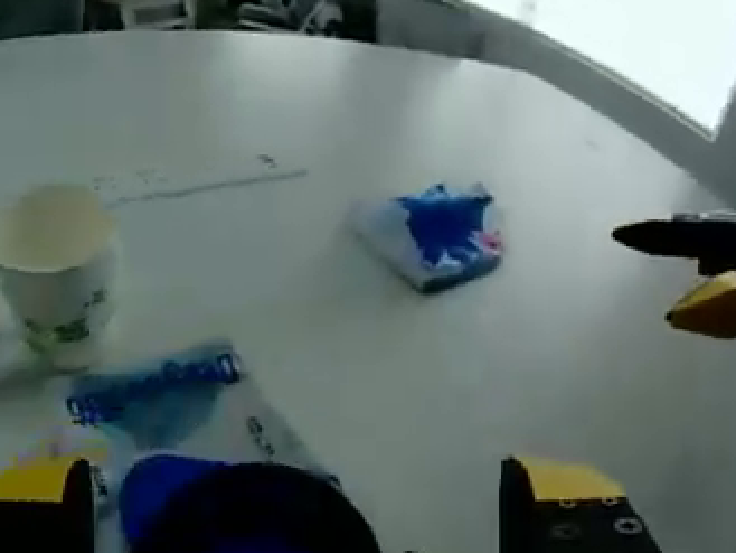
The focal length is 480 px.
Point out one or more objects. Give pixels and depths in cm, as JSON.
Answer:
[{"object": "white table", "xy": [296, 155], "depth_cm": 47.0}, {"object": "white power strip", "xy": [195, 180], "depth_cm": 39.3}, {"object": "blue tissue pack", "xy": [432, 233], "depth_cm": 40.1}, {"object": "paper cup", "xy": [54, 269], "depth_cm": 17.7}]

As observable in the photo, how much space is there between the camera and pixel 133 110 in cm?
46.8

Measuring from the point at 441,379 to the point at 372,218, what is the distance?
164mm

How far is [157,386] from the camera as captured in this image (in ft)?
0.76

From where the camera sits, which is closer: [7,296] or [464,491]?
[7,296]

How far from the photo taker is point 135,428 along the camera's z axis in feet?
0.70

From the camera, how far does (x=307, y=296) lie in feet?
1.05

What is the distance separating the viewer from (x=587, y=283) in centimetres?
42.8

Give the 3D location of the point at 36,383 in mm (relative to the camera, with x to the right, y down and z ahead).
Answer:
(-181, 64, 213)

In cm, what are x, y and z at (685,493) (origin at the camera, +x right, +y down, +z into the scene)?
(23.5, 16.2, 26.3)

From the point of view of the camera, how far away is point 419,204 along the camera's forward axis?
0.39m

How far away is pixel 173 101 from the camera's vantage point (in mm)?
504

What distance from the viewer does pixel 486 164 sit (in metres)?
0.57

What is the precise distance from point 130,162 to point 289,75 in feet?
1.16

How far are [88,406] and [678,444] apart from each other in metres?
0.41

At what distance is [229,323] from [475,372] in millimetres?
163

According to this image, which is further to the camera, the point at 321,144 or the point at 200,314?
the point at 321,144

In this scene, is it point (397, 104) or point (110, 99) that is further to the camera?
point (397, 104)
